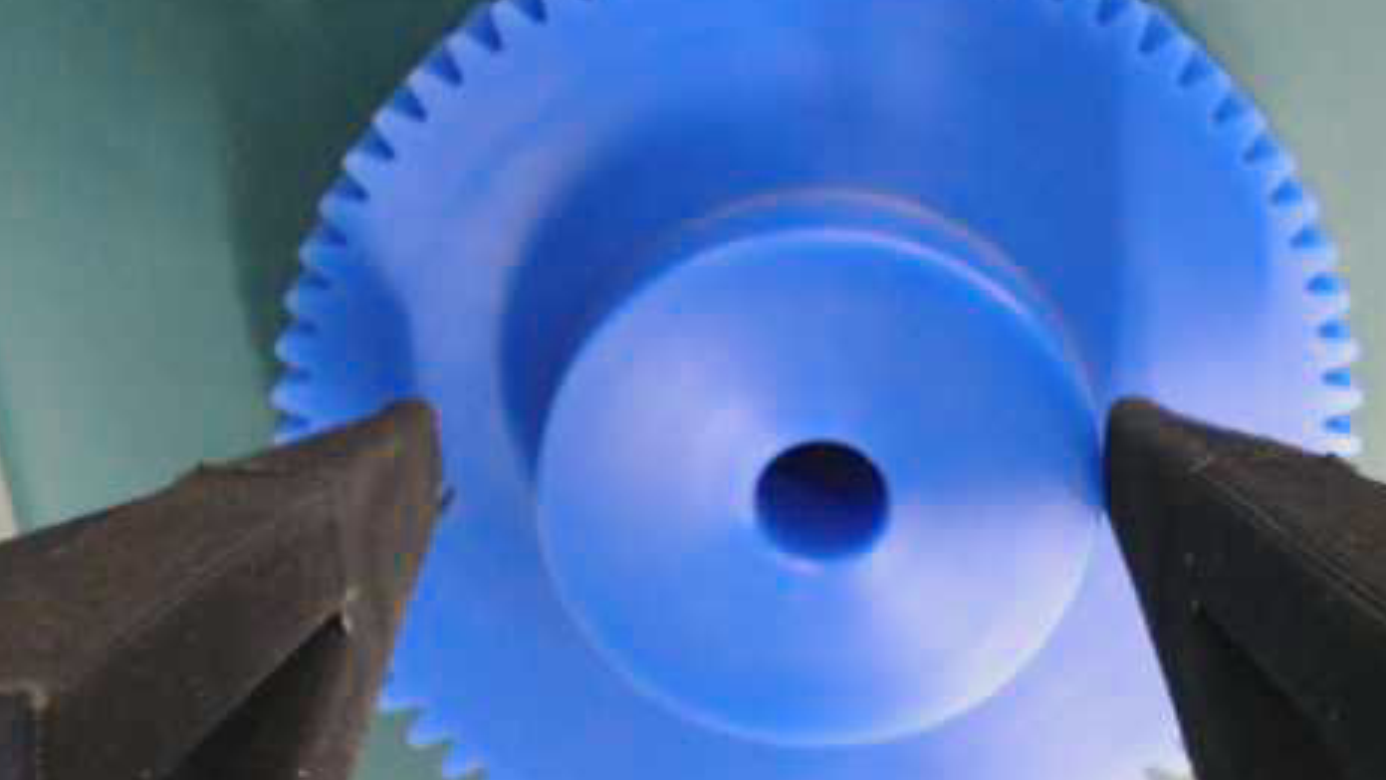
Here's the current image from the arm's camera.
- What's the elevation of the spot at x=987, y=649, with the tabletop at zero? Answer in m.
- ~0.029 m
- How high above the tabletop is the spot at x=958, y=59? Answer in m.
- ~0.020 m
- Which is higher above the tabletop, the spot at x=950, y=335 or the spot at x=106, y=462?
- The spot at x=950, y=335
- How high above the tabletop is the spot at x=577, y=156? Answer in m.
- ~0.019 m
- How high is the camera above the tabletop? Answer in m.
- ~0.179 m
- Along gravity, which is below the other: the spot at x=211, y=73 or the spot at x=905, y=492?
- The spot at x=211, y=73
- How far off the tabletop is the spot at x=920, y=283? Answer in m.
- ~0.028 m
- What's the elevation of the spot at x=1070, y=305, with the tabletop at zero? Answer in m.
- ~0.022 m
